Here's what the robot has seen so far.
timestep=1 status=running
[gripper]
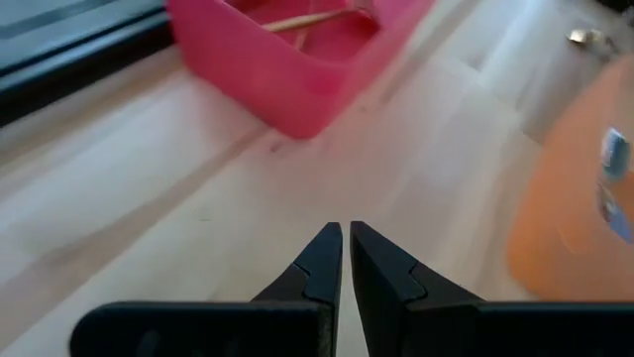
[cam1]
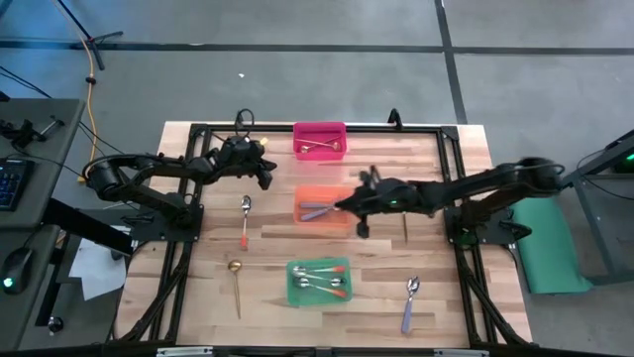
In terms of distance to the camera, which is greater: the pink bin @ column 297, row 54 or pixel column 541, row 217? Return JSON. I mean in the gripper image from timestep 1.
{"value": "pixel column 541, row 217"}
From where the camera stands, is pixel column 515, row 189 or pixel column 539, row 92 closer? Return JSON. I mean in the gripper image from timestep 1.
{"value": "pixel column 515, row 189"}
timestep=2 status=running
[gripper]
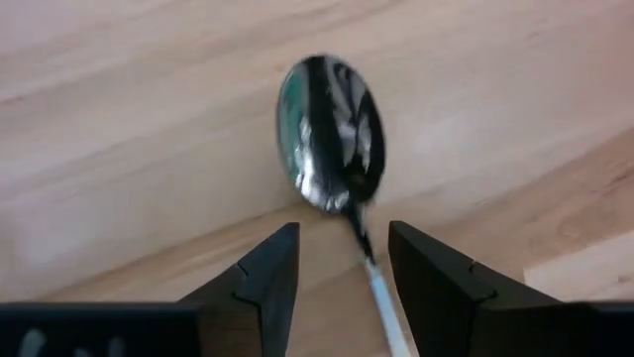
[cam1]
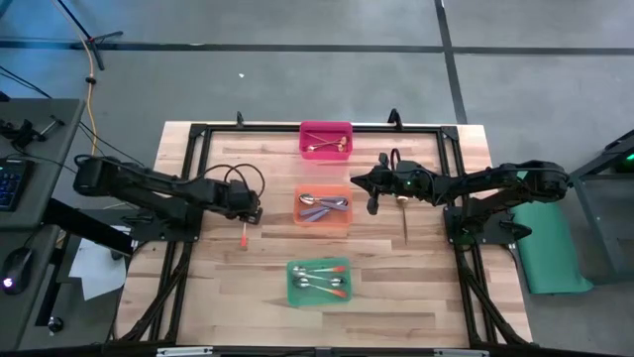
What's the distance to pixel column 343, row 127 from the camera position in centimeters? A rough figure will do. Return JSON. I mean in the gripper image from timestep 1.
{"value_cm": 22}
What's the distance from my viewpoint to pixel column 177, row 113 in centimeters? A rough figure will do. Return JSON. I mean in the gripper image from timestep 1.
{"value_cm": 19}
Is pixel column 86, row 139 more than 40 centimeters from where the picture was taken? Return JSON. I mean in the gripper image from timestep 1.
{"value": false}
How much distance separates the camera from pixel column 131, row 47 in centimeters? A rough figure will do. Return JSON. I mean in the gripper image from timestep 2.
{"value_cm": 10}
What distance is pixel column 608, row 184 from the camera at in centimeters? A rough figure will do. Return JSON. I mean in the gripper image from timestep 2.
{"value_cm": 13}
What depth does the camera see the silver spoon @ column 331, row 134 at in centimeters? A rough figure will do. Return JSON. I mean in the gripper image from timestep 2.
{"value_cm": 10}
